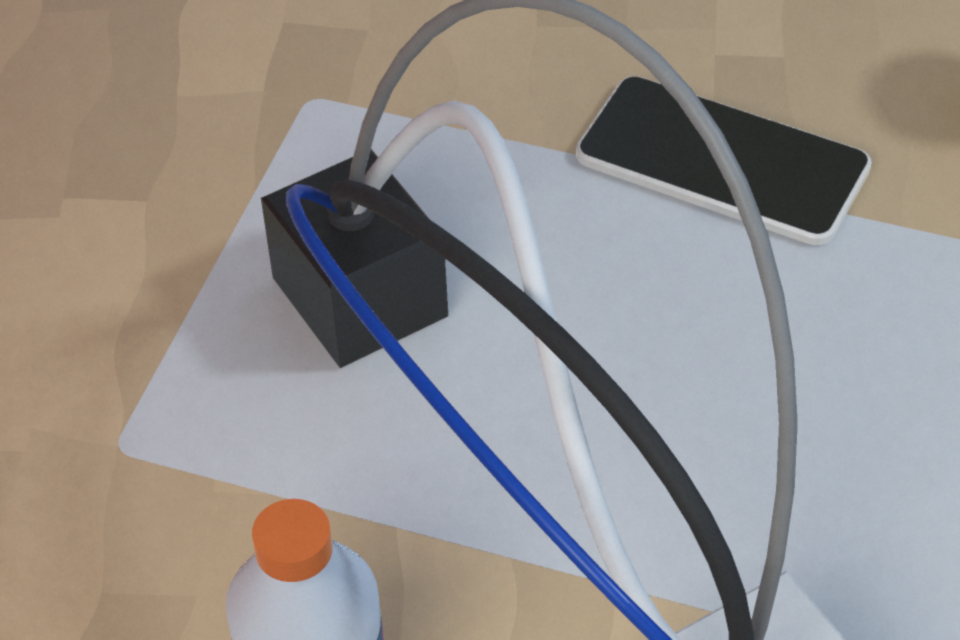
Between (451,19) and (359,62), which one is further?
(359,62)

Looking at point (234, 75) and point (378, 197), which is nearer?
point (378, 197)

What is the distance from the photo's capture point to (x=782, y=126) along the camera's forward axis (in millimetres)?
1192

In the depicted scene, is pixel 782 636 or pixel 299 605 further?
pixel 782 636

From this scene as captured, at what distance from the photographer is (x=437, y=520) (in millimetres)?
1040

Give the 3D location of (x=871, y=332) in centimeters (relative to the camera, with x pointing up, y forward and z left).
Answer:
(-0.6, 110.7, -19.6)

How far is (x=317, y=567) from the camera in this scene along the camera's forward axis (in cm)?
84.6

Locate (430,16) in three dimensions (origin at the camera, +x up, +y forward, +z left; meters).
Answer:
(0.174, 1.269, 0.028)

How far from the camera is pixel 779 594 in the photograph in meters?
0.931

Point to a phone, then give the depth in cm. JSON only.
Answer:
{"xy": [768, 152], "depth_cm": 117.9}

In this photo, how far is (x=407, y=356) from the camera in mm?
869

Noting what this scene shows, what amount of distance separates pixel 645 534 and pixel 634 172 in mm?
227

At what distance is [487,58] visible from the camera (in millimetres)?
1245

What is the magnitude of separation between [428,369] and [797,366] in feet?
0.600

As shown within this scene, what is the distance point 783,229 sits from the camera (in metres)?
1.146

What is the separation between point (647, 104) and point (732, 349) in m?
0.171

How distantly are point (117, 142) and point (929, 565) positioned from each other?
0.496m

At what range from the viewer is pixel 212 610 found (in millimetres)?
1012
